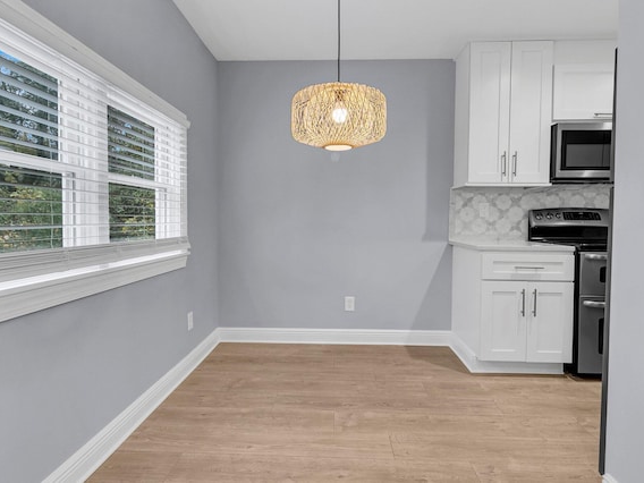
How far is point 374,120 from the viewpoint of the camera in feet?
7.18

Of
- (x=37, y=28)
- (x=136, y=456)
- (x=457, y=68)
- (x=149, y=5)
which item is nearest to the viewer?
(x=37, y=28)

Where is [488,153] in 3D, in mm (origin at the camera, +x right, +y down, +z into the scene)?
(1258, -666, 3266)

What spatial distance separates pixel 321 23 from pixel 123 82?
1.54 m

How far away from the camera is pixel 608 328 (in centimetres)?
168

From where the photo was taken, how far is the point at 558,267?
2986 mm

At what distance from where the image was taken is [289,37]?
128 inches

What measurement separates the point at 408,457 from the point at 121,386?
142 cm

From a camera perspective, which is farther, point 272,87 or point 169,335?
point 272,87

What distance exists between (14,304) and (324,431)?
1.53 meters

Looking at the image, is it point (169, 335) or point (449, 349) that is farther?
point (449, 349)

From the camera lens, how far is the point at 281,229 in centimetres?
378

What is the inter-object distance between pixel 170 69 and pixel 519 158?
254 cm

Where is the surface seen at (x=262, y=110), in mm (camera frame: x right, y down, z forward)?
(-515, -1132, 3728)

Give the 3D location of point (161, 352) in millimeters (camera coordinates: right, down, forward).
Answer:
(-966, 666, 2598)

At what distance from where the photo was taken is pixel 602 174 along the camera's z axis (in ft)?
10.4

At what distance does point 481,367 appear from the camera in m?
3.10

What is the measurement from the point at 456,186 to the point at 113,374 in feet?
9.19

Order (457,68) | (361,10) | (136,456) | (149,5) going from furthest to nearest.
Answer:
(457,68) > (361,10) > (149,5) > (136,456)

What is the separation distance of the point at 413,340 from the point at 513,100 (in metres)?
2.09

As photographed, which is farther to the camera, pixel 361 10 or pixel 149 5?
pixel 361 10

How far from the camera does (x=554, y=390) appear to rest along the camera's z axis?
280cm

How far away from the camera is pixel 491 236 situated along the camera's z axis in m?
3.64
